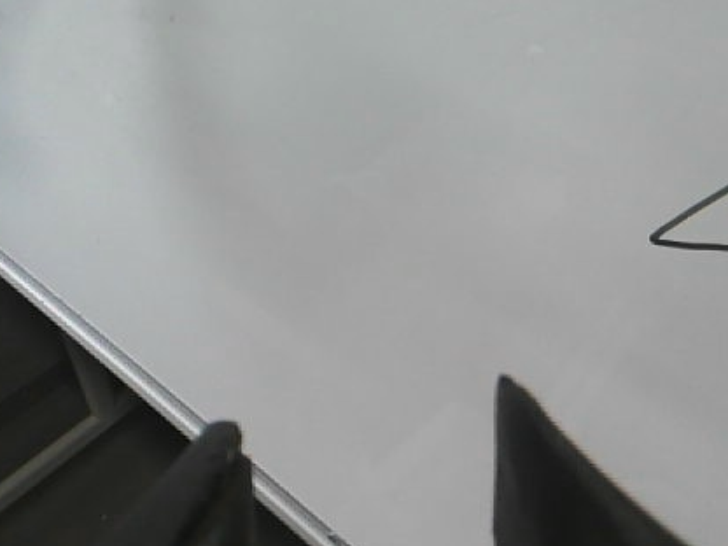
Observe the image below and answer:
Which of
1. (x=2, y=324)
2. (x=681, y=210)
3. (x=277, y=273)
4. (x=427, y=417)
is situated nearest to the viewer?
(x=681, y=210)

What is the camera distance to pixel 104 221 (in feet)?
1.912

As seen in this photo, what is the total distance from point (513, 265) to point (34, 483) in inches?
43.12

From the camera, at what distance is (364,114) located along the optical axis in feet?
1.476

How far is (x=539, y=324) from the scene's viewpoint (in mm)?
406

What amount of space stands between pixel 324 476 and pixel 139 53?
0.286 m

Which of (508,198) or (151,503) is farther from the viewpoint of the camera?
(508,198)

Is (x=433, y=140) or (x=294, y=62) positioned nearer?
(x=433, y=140)

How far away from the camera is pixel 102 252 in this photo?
23.17 inches

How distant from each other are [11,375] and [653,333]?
1.068 meters

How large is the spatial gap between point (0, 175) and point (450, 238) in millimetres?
389

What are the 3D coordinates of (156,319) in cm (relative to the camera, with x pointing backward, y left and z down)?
(-56.4, 13.5, 3.0)

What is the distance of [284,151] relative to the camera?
1.584ft

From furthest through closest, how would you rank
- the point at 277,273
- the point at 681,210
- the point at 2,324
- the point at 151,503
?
the point at 2,324 → the point at 277,273 → the point at 681,210 → the point at 151,503

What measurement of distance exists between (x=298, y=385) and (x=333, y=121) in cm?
15.2

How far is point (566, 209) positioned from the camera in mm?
393

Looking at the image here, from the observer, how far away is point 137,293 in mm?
573

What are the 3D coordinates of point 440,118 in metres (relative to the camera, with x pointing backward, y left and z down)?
(-0.424, -0.038, -0.077)

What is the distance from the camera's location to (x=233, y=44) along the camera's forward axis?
497 millimetres

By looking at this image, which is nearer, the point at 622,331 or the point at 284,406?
the point at 622,331

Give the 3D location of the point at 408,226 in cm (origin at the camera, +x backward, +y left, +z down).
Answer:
(-44.2, -2.3, -2.4)

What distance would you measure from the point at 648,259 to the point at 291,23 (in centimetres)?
23.1

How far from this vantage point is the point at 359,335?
46.8 centimetres
